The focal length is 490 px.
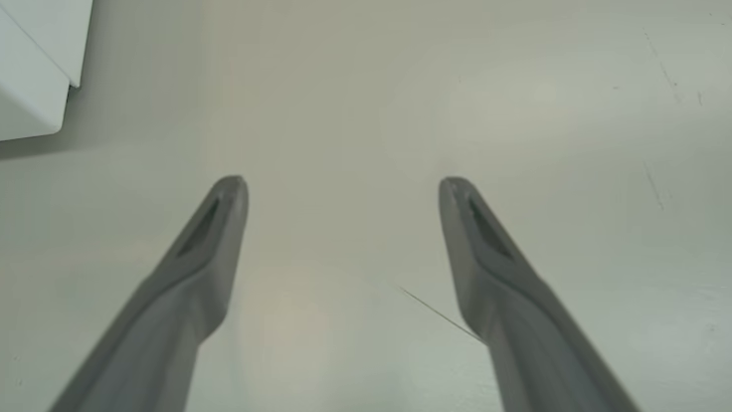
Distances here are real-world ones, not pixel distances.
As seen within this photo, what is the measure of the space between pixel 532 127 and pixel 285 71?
0.200 meters

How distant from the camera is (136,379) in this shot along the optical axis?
0.063 m

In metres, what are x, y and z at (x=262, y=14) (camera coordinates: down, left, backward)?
(-0.173, 0.095, -0.425)

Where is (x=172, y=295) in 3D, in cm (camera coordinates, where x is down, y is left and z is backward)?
(1.4, 3.1, -7.5)

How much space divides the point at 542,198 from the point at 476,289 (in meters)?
0.279

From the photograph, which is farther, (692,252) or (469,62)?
(469,62)

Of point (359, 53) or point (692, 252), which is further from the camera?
point (359, 53)

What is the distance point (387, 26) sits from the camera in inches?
16.38

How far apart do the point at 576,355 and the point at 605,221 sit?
0.300 m

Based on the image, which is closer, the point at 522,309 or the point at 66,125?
the point at 522,309

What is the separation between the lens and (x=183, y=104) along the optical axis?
38.8 cm

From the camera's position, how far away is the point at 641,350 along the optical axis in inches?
12.32

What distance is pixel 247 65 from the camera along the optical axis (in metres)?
0.403

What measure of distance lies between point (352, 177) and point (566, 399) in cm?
29.8

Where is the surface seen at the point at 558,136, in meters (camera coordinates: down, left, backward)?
(-0.051, -0.139, -0.371)

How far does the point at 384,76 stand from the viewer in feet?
1.299

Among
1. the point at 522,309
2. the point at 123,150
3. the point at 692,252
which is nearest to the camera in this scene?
the point at 522,309

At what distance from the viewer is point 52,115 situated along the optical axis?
32.8 centimetres

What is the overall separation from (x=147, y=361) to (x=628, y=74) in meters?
0.417

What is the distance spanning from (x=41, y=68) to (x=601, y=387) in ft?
1.255

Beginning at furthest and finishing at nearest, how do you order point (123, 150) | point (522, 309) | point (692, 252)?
1. point (123, 150)
2. point (692, 252)
3. point (522, 309)

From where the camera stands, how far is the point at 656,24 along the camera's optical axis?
409mm

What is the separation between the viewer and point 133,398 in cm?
6.1
